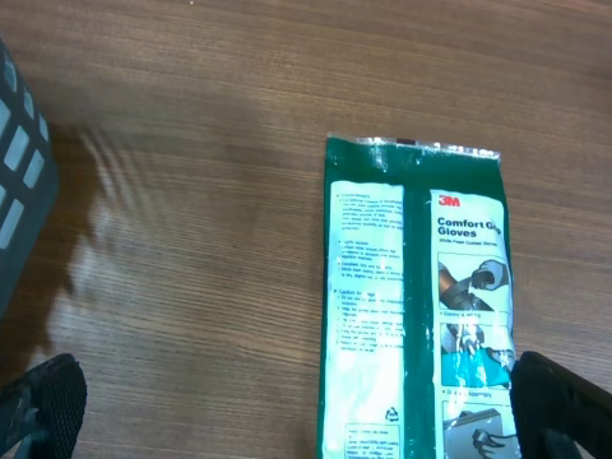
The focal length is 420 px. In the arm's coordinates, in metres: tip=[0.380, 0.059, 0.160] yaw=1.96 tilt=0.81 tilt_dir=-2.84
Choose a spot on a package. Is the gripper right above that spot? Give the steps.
Package: at (417, 361)
Where the gripper would land: (271, 379)
Offset right in the picture ≈ 0.089 m
Offset up in the picture ≈ 0.012 m
Picture right, in the arm's axes = (cos(yaw), sin(yaw)) = (cos(1.96), sin(1.96)) = (-0.379, 0.925)
Picture up, in the arm's axes = (-sin(yaw), cos(yaw)) = (-0.925, -0.379)
Move = offset right · picture right + offset up · picture up = 0.089 · (-0.379, 0.925) + 0.012 · (-0.925, -0.379) = (-0.045, 0.078) m
New position = tip + move = (0.380, 0.059) + (-0.045, 0.078) = (0.335, 0.137) m
Length of the move = √((-0.045)² + 0.078²) = 0.090 m
Lined up (within 0.02 m)? 0.090 ≥ 0.02, so no
